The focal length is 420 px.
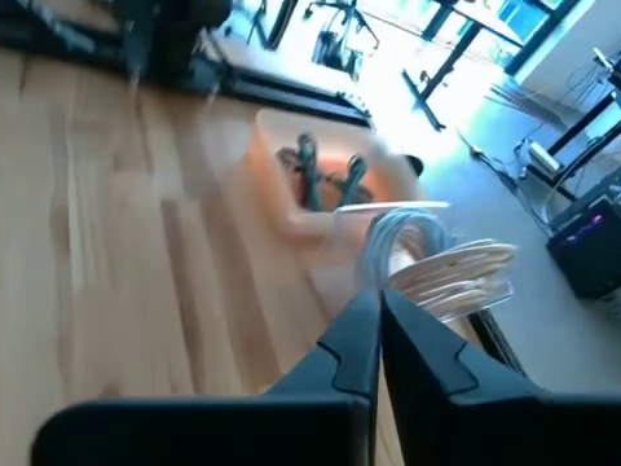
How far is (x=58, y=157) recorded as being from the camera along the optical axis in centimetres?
46.8

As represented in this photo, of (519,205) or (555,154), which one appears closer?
(519,205)

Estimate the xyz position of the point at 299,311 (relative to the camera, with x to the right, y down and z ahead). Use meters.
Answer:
(-0.011, 0.090, 0.486)

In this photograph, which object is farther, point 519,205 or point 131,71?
point 519,205

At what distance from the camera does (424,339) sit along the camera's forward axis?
7.5cm

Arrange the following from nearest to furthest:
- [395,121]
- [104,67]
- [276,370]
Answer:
[276,370] < [104,67] < [395,121]

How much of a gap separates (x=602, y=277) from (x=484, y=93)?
8.350ft

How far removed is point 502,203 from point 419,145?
29.46 inches

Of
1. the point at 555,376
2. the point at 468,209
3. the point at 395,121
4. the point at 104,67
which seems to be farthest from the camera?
the point at 395,121

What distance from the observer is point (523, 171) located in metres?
3.43

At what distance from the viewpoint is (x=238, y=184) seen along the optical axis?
0.57m

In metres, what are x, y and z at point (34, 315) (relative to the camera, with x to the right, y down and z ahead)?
(-0.226, 0.068, 0.362)

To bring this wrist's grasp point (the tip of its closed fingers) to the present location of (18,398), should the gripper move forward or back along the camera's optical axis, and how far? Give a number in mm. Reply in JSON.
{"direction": "forward", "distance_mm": 215}

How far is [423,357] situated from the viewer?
0.225 feet

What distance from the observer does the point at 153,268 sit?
436mm

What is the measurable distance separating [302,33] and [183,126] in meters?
2.62

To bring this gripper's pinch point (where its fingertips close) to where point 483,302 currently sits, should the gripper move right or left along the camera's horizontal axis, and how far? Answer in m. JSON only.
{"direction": "right", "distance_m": 0.164}

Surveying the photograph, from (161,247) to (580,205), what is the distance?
10.751ft

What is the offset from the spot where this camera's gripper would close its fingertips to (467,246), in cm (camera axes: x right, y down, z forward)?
(13.1, -0.6, 28.3)

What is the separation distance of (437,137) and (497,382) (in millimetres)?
3296

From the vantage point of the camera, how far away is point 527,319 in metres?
2.23

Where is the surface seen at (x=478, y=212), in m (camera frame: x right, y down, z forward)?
(1.110, -0.132, 2.698)

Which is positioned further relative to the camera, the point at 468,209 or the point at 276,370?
the point at 468,209

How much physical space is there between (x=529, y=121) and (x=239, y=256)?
15.816 ft

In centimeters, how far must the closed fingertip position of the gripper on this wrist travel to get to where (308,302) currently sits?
39.7

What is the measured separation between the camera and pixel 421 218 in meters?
0.50

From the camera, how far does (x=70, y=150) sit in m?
0.48
